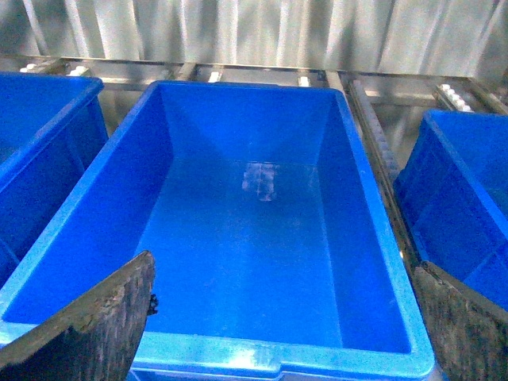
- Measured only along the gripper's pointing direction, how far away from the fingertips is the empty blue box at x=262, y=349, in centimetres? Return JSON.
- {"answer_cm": 5.7}
